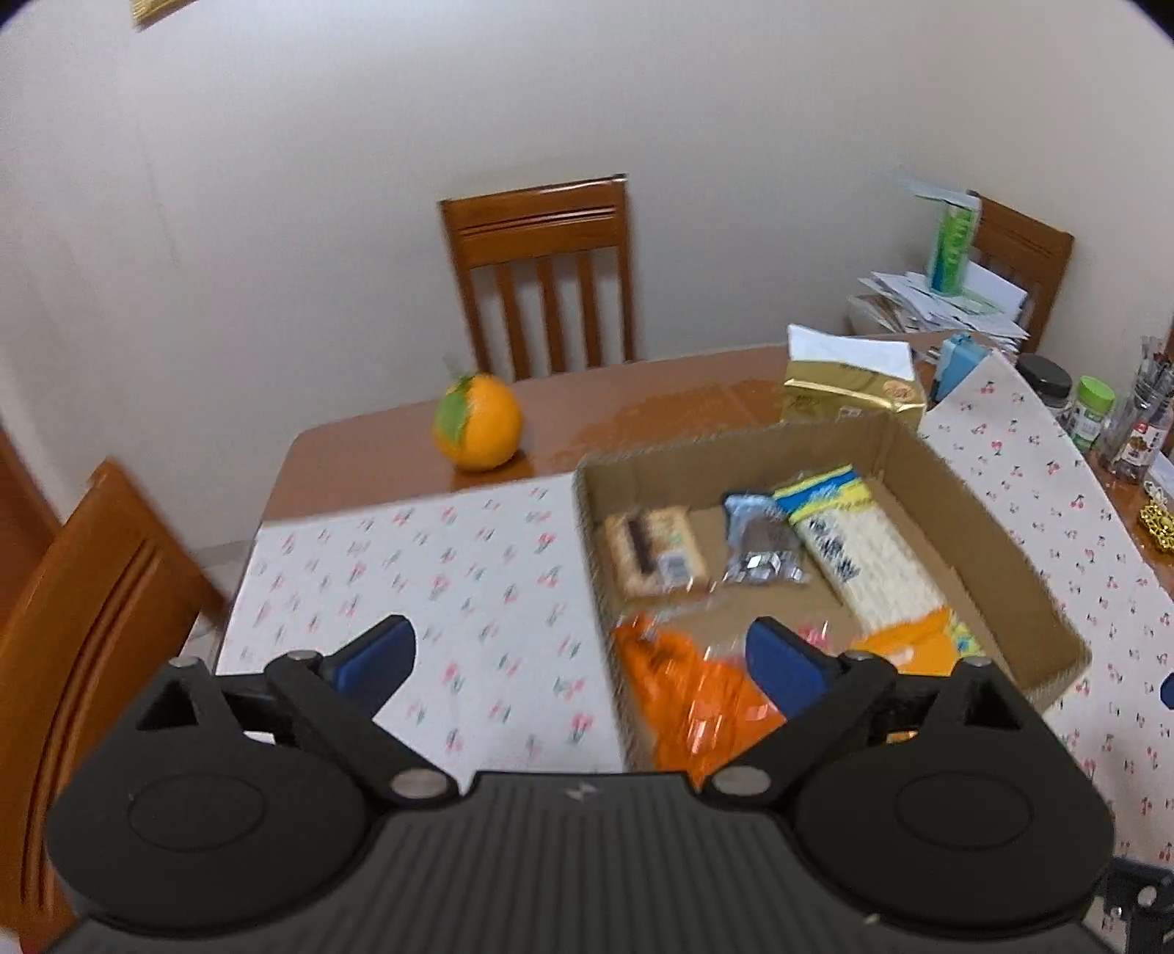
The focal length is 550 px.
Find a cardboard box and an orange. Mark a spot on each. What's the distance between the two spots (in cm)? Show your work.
Cardboard box: at (988, 581), depth ~ 27.3 cm
Orange: at (478, 415), depth ~ 43.9 cm
Offset across the image ~ 36.3 cm
Depth offset = 43.9 - 27.3 = 16.6 cm
Straight-line distance = sqrt(offset across the image**2 + depth offset**2) = sqrt(36.3**2 + 16.6**2) = 39.9 cm
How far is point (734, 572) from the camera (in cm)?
32.8
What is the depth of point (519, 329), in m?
1.124
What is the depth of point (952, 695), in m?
0.073
